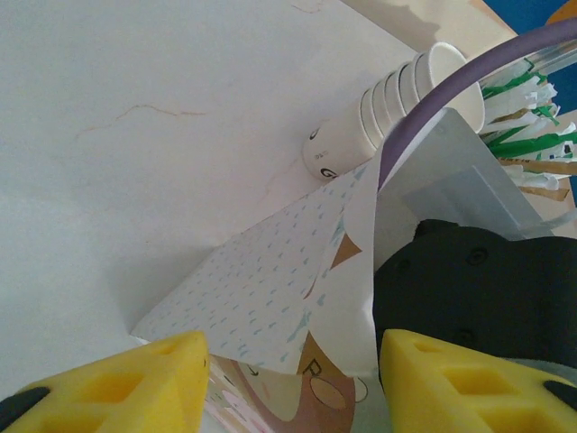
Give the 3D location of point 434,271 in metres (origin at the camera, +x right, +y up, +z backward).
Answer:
(0.047, -0.018, -0.116)

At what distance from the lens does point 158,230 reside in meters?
0.319

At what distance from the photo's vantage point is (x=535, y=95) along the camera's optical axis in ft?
1.041

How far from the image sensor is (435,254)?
119 mm

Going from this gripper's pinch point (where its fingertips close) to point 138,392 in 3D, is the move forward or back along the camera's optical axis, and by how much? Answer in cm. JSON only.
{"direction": "back", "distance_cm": 3.1}

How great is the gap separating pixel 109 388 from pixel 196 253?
0.269 m

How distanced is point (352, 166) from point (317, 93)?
0.472 feet

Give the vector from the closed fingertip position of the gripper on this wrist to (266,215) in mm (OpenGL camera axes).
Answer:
(-27, 36, -300)

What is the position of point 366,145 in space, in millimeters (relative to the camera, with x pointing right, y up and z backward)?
(79, 72, -361)

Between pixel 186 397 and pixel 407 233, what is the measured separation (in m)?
0.132

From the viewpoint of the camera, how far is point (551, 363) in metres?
0.077

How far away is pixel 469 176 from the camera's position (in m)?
0.163

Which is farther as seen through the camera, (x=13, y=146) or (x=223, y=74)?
(x=223, y=74)

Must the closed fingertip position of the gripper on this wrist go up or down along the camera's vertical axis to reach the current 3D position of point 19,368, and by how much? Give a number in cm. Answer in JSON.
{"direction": "down", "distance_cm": 7.0}

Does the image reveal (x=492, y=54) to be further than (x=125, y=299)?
No

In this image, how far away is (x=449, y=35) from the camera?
0.681 meters

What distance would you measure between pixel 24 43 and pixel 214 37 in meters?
0.185

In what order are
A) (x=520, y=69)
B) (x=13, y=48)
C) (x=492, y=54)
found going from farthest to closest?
(x=520, y=69)
(x=13, y=48)
(x=492, y=54)

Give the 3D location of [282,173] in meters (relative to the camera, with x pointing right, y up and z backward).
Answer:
(-0.008, 0.050, -0.419)

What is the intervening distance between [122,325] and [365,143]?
0.911 ft

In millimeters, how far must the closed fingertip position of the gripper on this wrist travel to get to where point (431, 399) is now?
39

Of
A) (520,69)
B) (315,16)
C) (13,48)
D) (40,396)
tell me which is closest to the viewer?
(40,396)

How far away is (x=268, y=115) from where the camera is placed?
1.395ft

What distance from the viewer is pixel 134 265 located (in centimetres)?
30.1

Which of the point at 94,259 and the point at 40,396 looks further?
the point at 94,259

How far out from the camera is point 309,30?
1.656 ft

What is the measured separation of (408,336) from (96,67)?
34.7 cm
